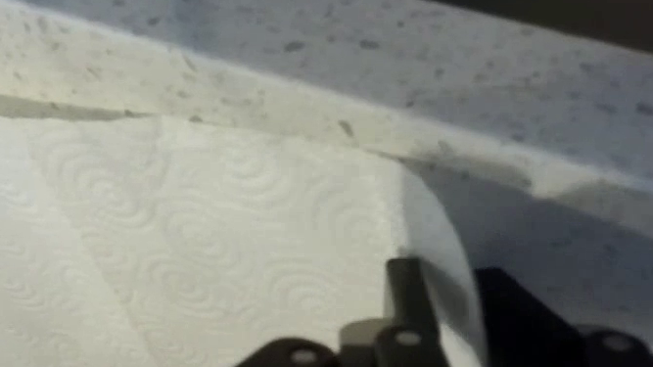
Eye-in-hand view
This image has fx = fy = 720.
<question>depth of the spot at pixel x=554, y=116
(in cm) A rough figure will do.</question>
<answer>14 cm</answer>
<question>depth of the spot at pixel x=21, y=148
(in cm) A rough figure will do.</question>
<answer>20 cm</answer>
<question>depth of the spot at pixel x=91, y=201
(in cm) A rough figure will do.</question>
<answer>21 cm</answer>
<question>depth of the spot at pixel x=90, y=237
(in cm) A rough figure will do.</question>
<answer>23 cm</answer>
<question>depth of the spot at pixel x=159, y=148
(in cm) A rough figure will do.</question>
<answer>18 cm</answer>
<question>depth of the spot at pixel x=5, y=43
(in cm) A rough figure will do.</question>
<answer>18 cm</answer>
